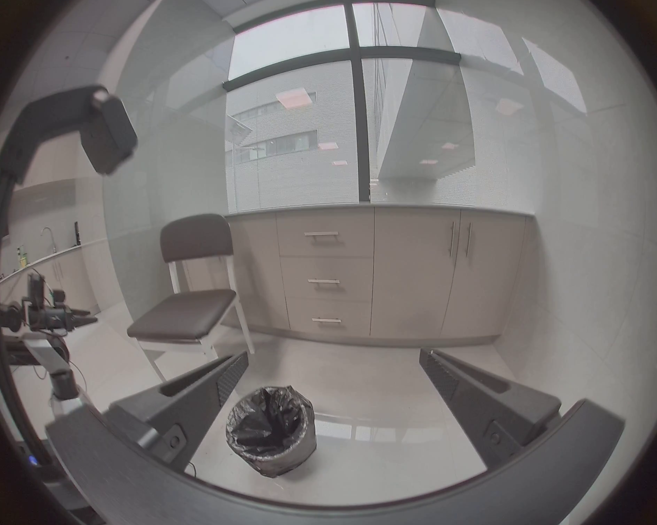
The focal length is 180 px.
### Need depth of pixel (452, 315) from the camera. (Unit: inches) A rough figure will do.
30

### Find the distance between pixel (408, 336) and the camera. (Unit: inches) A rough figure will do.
34

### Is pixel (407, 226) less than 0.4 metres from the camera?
no

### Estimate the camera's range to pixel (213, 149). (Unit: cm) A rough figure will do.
121

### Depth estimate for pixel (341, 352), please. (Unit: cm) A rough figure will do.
96

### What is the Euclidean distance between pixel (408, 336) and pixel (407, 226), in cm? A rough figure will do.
57

